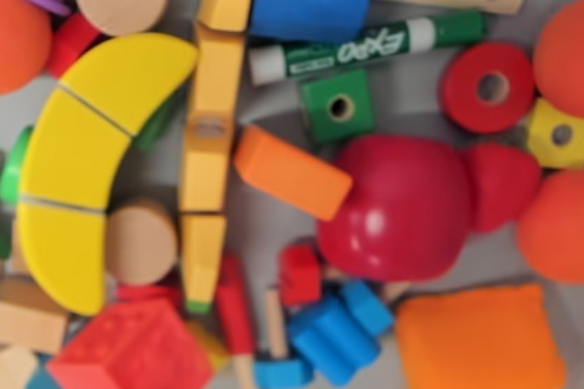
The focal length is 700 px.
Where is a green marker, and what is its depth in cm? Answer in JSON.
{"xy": [417, 35], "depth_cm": 35.8}
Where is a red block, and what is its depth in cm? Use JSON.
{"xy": [133, 367], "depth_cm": 35.1}
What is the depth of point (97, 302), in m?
0.350
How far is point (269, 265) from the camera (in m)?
0.414
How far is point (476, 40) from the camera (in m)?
0.361
